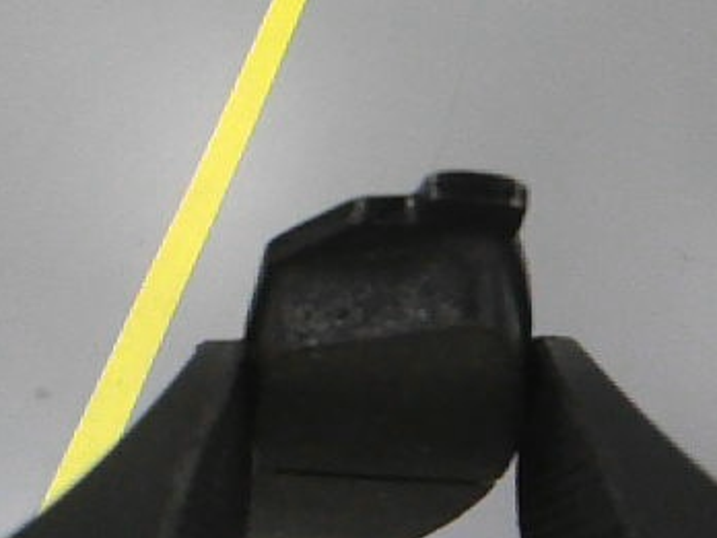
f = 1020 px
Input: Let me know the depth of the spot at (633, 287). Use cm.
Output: 135.9cm.
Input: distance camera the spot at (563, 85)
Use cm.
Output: 156.7cm.
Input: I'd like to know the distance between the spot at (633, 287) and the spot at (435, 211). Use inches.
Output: 51.2in.
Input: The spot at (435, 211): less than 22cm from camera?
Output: Yep.
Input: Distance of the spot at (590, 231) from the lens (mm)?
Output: 1407mm.
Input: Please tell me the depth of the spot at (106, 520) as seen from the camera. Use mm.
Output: 88mm.
